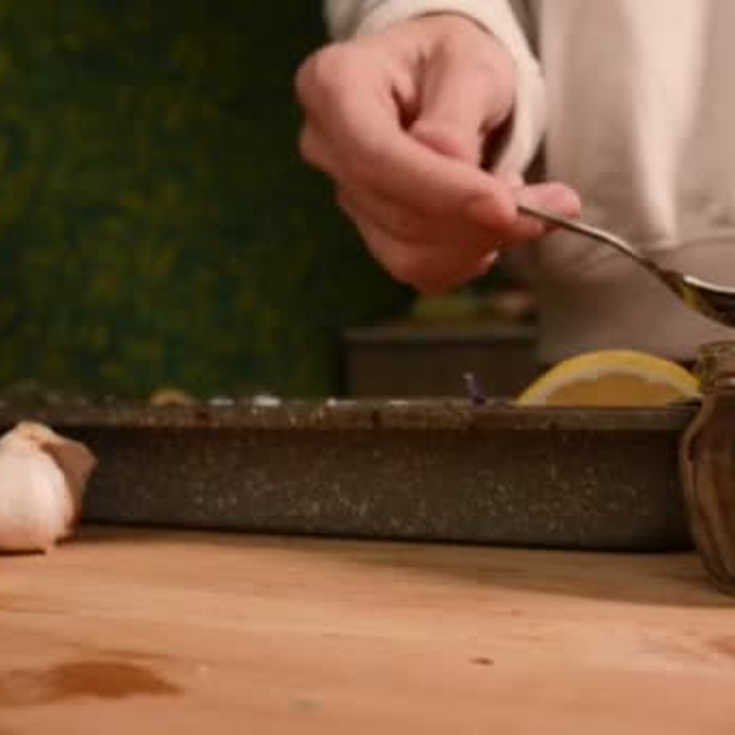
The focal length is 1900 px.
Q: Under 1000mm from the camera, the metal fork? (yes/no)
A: Yes
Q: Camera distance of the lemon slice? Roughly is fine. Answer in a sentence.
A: The range from the camera to the lemon slice is 580mm.
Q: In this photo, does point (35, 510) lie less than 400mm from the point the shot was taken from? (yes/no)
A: No
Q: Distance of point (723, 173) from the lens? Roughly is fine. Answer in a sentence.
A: Measured from the camera, point (723, 173) is 727mm away.
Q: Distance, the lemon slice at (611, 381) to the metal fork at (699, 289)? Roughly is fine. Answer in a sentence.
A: A straight line from the lemon slice at (611, 381) to the metal fork at (699, 289) would be 55mm long.
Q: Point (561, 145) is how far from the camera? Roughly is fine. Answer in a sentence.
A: Point (561, 145) has a depth from the camera of 760mm.
